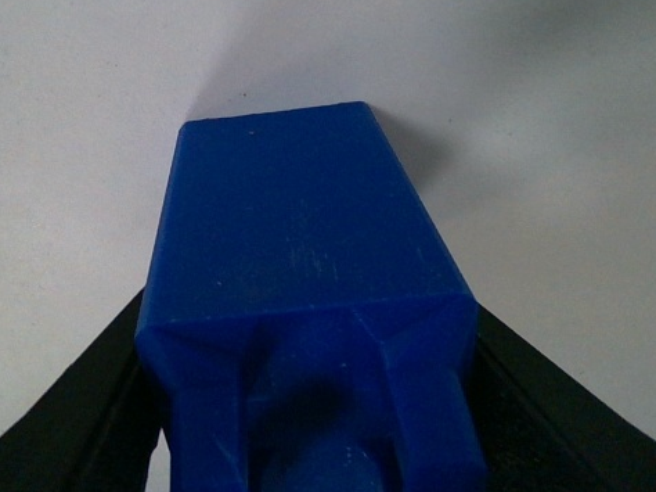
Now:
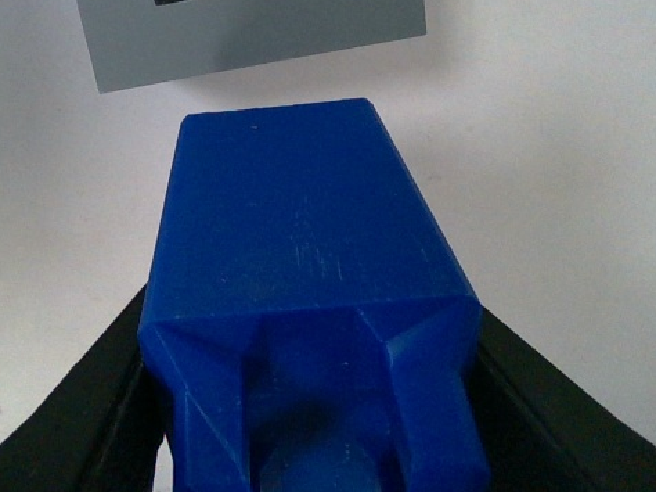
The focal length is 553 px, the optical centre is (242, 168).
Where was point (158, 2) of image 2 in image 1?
out of view
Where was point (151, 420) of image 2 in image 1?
on the gripper
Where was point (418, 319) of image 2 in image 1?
on the gripper
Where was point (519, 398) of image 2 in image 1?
on the gripper
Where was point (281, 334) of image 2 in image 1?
moved
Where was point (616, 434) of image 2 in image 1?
on the gripper
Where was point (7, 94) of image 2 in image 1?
out of view
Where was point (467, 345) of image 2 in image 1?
on the gripper
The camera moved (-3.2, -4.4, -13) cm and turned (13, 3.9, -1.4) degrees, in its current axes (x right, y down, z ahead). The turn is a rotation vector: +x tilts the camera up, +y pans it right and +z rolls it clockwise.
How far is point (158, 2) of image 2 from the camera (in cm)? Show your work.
In image 1: out of view, so can't triangulate
Estimated depth ≈ 15.0 cm
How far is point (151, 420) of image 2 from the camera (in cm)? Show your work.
In image 1: it moves with the camera, so can't triangulate
Estimated depth ≈ 7.9 cm
